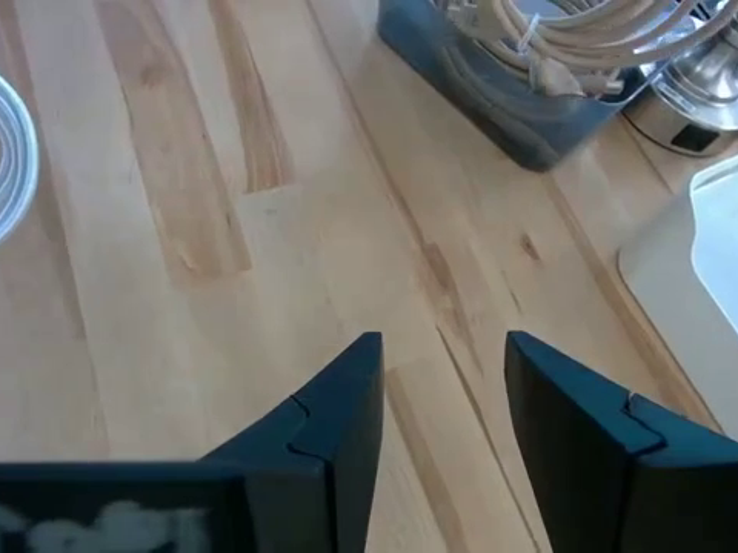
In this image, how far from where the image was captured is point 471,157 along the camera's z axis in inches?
13.66

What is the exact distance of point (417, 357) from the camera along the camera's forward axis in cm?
28.3

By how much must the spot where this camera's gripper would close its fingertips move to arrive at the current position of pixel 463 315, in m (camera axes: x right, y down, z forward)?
(0.038, 0.005, 0.190)

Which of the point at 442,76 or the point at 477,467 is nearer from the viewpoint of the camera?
the point at 477,467

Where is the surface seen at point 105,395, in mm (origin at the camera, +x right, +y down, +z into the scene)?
(-125, 57, 249)

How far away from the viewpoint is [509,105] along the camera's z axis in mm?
324

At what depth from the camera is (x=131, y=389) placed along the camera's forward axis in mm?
251

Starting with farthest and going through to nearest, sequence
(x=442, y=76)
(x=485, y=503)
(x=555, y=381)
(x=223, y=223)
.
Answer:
(x=442, y=76), (x=223, y=223), (x=485, y=503), (x=555, y=381)

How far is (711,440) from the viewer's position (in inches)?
2.41

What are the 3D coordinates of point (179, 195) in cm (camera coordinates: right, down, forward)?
(-10.8, -4.7, 29.7)

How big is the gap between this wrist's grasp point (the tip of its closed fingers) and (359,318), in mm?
179

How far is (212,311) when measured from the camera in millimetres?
274

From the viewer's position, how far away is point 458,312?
0.298m

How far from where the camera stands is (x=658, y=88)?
1.206ft

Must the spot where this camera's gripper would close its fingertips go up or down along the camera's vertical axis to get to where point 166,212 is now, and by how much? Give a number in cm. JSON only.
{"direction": "up", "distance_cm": 5.4}

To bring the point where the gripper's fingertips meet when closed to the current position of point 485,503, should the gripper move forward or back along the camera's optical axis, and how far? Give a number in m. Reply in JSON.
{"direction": "forward", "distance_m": 0.149}

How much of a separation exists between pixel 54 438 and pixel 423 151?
0.262 metres

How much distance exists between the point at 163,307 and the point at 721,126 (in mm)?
408

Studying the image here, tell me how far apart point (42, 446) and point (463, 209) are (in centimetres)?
25.9

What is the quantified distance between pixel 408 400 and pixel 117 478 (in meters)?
0.245

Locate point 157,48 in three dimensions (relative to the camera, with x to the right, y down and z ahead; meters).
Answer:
(-0.137, -0.149, 0.336)

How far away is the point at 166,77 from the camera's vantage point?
32.8 centimetres

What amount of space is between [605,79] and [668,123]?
0.093 m

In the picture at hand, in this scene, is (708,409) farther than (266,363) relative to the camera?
Yes

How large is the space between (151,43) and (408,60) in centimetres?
17.4

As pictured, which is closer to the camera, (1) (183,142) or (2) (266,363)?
(2) (266,363)

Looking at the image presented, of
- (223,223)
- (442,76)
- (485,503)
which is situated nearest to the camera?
(485,503)
